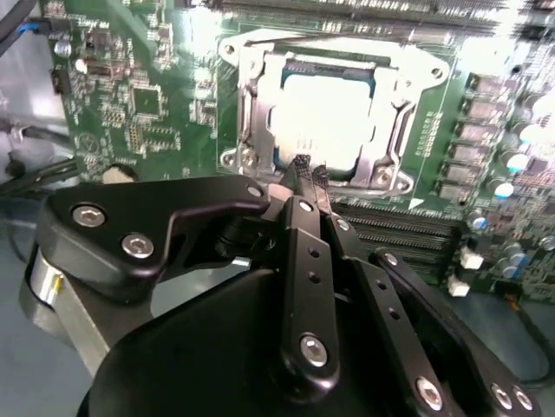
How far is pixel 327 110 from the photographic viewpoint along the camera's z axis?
16.0 centimetres

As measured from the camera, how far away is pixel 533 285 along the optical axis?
197 mm

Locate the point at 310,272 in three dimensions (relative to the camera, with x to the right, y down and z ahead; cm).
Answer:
(0.8, 1.6, 8.4)

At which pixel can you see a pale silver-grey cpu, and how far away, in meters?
(328, 113), 0.160 meters

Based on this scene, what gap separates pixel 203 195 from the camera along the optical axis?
98mm

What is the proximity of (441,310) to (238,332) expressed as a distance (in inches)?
2.63

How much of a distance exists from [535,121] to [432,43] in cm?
5.8

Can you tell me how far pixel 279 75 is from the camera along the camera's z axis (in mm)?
156

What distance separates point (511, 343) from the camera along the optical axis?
0.573 ft

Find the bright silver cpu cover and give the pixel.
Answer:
(252, 103)

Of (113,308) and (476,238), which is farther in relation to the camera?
(476,238)

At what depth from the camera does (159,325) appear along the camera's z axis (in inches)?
2.46

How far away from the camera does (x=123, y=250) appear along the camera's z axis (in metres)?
0.069

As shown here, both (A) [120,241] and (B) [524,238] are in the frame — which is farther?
(B) [524,238]

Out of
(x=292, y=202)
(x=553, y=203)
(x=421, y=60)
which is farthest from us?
(x=553, y=203)

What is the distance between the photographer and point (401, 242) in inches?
7.68

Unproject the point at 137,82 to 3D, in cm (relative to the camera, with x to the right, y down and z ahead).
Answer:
(-7.1, -6.4, 17.6)

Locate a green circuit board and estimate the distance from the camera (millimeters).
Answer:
(129,103), 183 millimeters

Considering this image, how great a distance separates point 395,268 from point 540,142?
10.6 cm

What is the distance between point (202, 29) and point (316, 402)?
0.157m
